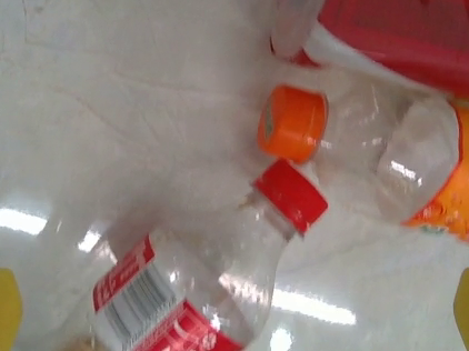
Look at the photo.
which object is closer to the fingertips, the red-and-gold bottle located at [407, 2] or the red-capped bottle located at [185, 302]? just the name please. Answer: The red-capped bottle.
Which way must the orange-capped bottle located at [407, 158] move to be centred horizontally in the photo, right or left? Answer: Left.
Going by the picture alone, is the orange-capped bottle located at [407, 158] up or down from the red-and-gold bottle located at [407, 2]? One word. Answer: Down.
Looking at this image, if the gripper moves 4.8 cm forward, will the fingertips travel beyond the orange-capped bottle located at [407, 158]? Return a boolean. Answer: False
